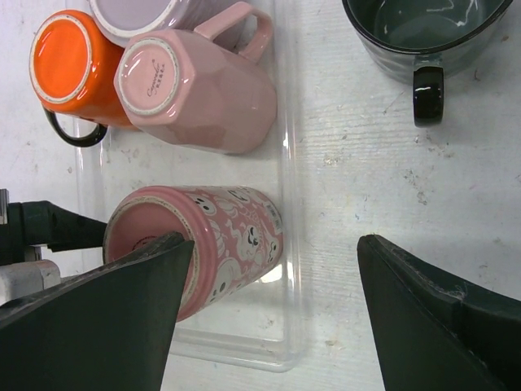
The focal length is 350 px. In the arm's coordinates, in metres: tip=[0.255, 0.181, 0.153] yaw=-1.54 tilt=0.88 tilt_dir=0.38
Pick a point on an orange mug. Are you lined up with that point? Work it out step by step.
Orange mug: pixel (71, 61)
Going straight down, the gripper lands at: (345, 207)
Gap right in the picture ≈ -0.201 m
Gap up in the picture ≈ 0.116 m
Picture right, in the arm's axes = (cos(yaw), sin(yaw)) = (cos(-1.54), sin(-1.54)) = (0.031, -1.000)
Picture up, in the arm's axes = (-sin(yaw), cos(yaw)) = (1.000, 0.031)
Move = gap right × picture right + gap up × picture up = -0.201 × (0.031, -1.000) + 0.116 × (1.000, 0.031) = (0.110, 0.205) m
Goal = tip + move = (0.255, 0.181) + (0.110, 0.205) = (0.365, 0.386) m
Length of the move = √(0.110² + 0.205²) = 0.233 m
Lined up (within 0.02 m)? 0.233 ≥ 0.02, so no
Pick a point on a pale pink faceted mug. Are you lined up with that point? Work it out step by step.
Pale pink faceted mug: pixel (197, 90)
Going straight down, the gripper lands at: (345, 207)
Gap right in the picture ≈ -0.069 m
Gap up in the picture ≈ 0.077 m
Picture right, in the arm's axes = (cos(yaw), sin(yaw)) = (cos(-1.54), sin(-1.54)) = (0.031, -1.000)
Picture up, in the arm's axes = (-sin(yaw), cos(yaw)) = (1.000, 0.031)
Move = gap right × picture right + gap up × picture up = -0.069 × (0.031, -1.000) + 0.077 × (1.000, 0.031) = (0.075, 0.071) m
Goal = tip + move = (0.255, 0.181) + (0.075, 0.071) = (0.330, 0.252) m
Length of the move = √(0.075² + 0.071²) = 0.103 m
Lined up (within 0.02 m)? 0.103 ≥ 0.02, so no
